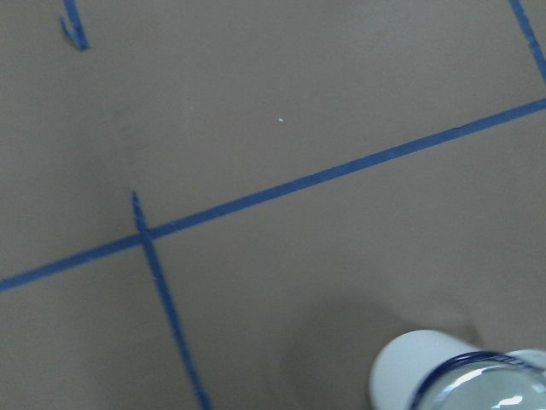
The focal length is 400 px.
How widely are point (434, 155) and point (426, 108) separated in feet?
0.145

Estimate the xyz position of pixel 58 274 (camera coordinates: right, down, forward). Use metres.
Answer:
(-0.189, 0.060, 0.348)

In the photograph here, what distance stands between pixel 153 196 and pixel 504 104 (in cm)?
33.4

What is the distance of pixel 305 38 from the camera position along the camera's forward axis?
36.8 centimetres

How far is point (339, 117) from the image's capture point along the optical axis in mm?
363

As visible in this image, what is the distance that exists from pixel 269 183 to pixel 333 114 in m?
0.087

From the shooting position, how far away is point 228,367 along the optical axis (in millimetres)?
346

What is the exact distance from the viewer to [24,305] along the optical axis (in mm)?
346

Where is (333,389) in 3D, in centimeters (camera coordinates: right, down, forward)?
(5.3, 15.9, 34.6)

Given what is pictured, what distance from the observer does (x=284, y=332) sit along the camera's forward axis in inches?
13.74

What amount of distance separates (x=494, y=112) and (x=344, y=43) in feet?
0.502

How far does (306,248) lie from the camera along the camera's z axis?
0.355 metres

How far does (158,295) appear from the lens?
1.143ft

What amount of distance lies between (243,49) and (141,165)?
14.2cm

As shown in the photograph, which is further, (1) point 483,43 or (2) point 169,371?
(1) point 483,43

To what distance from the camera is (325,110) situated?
1.192 feet

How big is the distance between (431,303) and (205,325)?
0.662 ft

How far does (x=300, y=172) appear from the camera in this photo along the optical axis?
0.359 m

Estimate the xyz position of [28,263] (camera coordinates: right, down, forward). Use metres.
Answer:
(-0.215, 0.050, 0.348)
